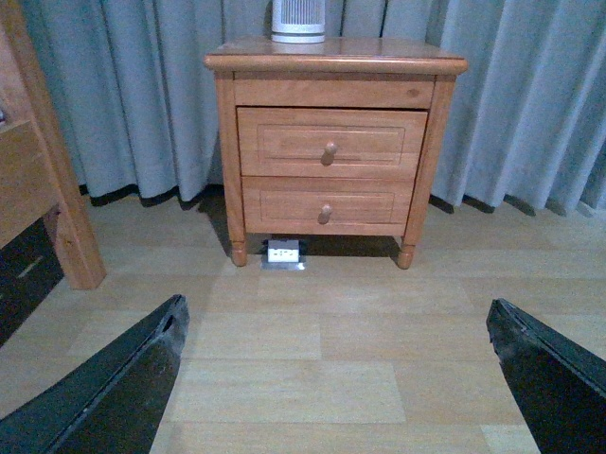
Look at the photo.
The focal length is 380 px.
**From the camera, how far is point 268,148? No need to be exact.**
~76 centimeters

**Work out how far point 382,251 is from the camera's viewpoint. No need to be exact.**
~102 centimeters

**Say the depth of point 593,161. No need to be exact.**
~107 centimeters

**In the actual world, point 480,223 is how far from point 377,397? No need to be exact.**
~73 centimeters

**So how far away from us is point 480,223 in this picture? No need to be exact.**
~116 centimeters

